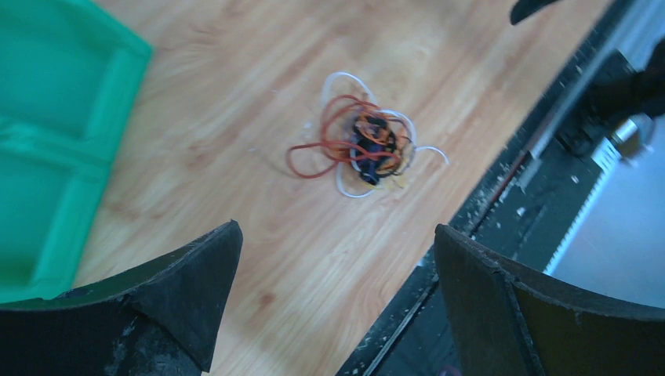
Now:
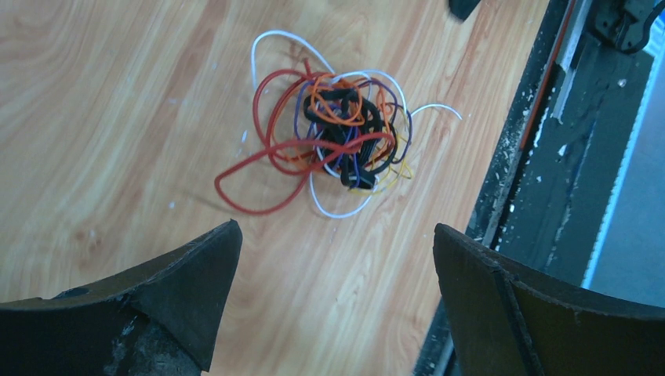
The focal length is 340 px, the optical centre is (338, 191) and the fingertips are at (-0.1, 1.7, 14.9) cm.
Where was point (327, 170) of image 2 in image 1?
[352, 164]
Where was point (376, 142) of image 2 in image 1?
[388, 158]
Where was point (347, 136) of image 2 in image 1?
[372, 148]
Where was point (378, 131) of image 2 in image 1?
[392, 152]
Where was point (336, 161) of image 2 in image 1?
[360, 161]
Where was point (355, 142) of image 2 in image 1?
[376, 154]
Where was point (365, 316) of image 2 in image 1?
[347, 272]
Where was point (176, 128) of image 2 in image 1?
[270, 106]
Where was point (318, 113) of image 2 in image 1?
[360, 129]
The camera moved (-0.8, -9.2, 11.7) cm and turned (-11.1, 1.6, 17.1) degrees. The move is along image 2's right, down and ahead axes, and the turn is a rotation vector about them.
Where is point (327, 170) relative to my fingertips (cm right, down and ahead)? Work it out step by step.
Same point in image 1: (352, 164)
Lens distortion: small
Without the rotation = (352, 164) rotated by (11.1, -1.6, -17.1) degrees = (324, 95)
Disparity in y = 95 - 170 = -75 px
Pixels from centre = 95 - 191 = -96 px
Depth = (focal length * move down - pixels from centre * move ahead) / disparity = (340 * (-9.2) - (-96) * 11.7) / (-75) = (-3128 - (-1123.2)) / (-75) = -2004.8 / (-75) = 26.7 cm
Right of the camera = (x - centre x) * depth / focal length = (327 - 338) * 26.7 / 340 = -0.9 cm
Down from the camera = (y - centre y) * depth / focal length = (170 - 191) * 26.7 / 340 = -1.6 cm
From the fingertips = (right, down, depth) - fingertips = (-0.9, -1.6, 26.7) - (-0.1, 1.7, 14.9) = (-0.8, -3.3, 11.8) cm
Between the fingers? no
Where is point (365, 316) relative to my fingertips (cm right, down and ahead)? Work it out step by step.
Same point in image 1: (347, 272)
Lens distortion: small
Without the rotation = (347, 272) rotated by (11.1, -1.6, -17.1) degrees = (351, 201)
Disparity in y = 201 - 316 = -115 px
Pixels from centre = 201 - 191 = 10 px
Depth = (focal length * move down - pixels from centre * move ahead) / disparity = (340 * (-9.2) - 10 * 11.7) / (-115) = (-3128 - 117) / (-115) = -3245 / (-115) = 28.2 cm
Right of the camera = (x - centre x) * depth / focal length = (365 - 338) * 28.2 / 340 = 2.2 cm
Down from the camera = (y - centre y) * depth / focal length = (316 - 191) * 28.2 / 340 = 10.4 cm
From the fingertips = (right, down, depth) - fingertips = (2.2, 10.4, 28.2) - (-0.1, 1.7, 14.9) = (2.3, 8.7, 13.3) cm
Between the fingers? no
